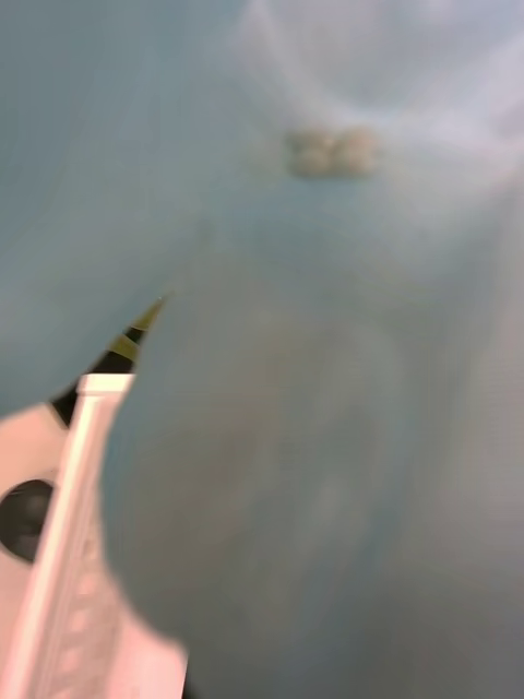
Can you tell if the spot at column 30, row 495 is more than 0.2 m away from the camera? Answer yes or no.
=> yes
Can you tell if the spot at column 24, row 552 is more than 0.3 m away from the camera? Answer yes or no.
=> yes
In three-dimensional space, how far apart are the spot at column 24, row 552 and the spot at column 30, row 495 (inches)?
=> 2 in
